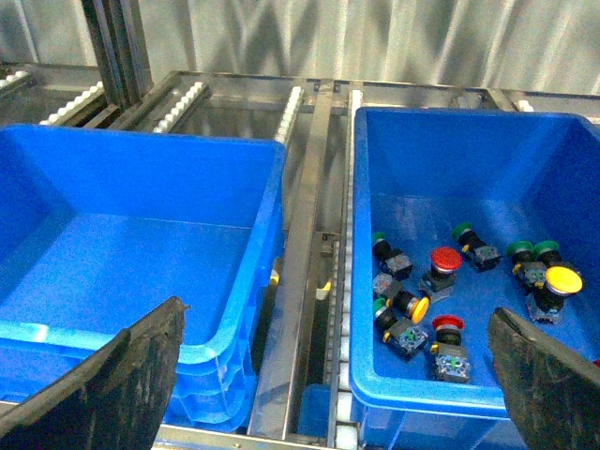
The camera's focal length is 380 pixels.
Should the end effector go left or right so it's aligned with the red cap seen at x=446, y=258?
right
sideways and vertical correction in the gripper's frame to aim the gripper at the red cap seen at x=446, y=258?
19.2 cm to the right and 21.6 cm down
